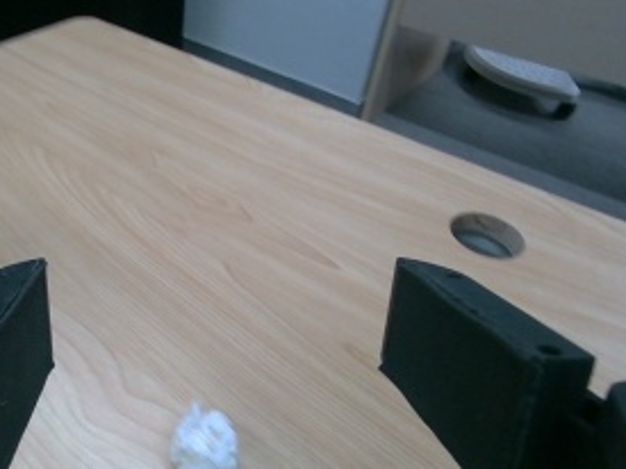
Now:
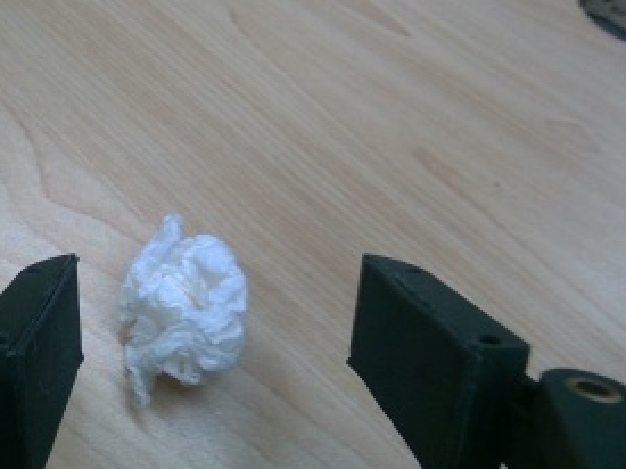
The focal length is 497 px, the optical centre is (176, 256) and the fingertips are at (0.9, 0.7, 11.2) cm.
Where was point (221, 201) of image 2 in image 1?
[226, 387]
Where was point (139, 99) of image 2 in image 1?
[174, 327]
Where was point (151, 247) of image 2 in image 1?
[185, 419]
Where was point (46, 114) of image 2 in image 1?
[122, 343]
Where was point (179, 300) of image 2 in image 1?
[202, 448]
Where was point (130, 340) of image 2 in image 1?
out of view
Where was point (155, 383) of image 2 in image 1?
out of view
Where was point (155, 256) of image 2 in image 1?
[188, 424]
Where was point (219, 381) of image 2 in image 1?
out of view
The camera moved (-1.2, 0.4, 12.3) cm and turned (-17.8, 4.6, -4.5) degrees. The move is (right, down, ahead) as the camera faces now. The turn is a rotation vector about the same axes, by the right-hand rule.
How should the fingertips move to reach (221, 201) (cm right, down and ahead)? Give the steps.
In image 1: (226, 387)
Lens distortion: small
Without the rotation = (226, 387) rotated by (17.8, -4.6, 4.5) degrees = (181, 231)
Parallax in x = 181 - 221 = -40 px
Pixels from centre = 181 - 176 = 5 px
Depth = (focal length * move right - pixels from centre * move ahead) / parallax = (497 * (-1.2) - 5 * 12.3) / (-40) = (-596.4 - 61.5) / (-40) = -657.9 / (-40) = 16.4 cm
Right of the camera = (x - centre x) * depth / focal length = (221 - 176) * 16.4 / 497 = 1.5 cm
Down from the camera = (y - centre y) * depth / focal length = (201 - 256) * 16.4 / 497 = -1.8 cm
Offset = (right, down, depth) - fingertips = (1.5, -1.8, 16.4) - (0.9, 0.7, 11.2) = (0.6, -2.5, 5.2) cm
Between the fingers? no
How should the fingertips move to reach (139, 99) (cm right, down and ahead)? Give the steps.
In image 1: (174, 327)
Lens distortion: small
Without the rotation = (174, 327) rotated by (17.8, -4.6, 4.5) degrees = (134, 169)
Parallax in y = 169 - 99 = 70 px
Pixels from centre = 169 - 256 = -87 px
Depth = (focal length * move down - pixels from centre * move ahead) / parallax = (497 * 0.4 - (-87) * 12.3) / 70 = (198.8 - (-1070.1)) / 70 = 1268.9 / 70 = 18.1 cm
Right of the camera = (x - centre x) * depth / focal length = (139 - 176) * 18.1 / 497 = -1.3 cm
Down from the camera = (y - centre y) * depth / focal length = (99 - 256) * 18.1 / 497 = -5.7 cm
Offset = (right, down, depth) - fingertips = (-1.3, -5.7, 18.1) - (0.9, 0.7, 11.2) = (-2.2, -6.4, 6.9) cm
Between the fingers? no
